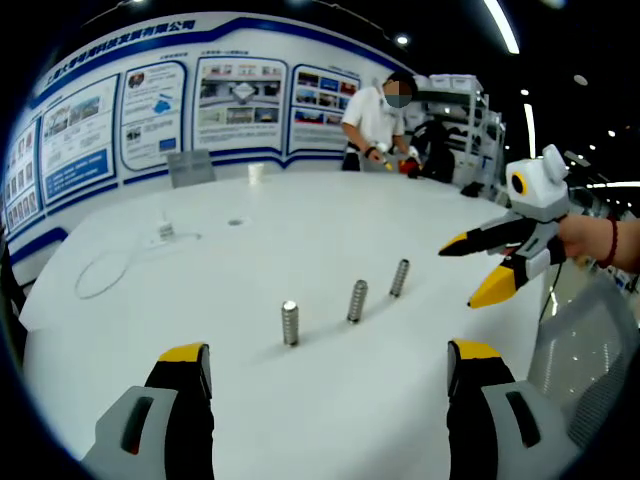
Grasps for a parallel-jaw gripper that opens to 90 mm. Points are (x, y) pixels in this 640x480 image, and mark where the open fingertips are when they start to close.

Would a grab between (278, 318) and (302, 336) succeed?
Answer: Yes

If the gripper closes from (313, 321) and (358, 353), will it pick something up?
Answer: No

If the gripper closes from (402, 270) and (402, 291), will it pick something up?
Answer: Yes

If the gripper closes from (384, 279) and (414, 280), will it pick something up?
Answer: Yes

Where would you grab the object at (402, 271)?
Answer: [[386, 281], [412, 278]]

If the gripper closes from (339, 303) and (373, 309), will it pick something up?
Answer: Yes

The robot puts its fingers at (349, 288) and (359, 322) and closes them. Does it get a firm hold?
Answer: Yes

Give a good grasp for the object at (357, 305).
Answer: [[337, 313], [373, 295]]

